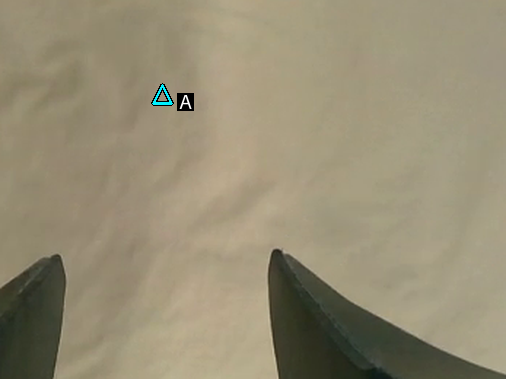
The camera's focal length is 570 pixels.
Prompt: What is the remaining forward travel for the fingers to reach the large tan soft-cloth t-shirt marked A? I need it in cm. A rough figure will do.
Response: 16

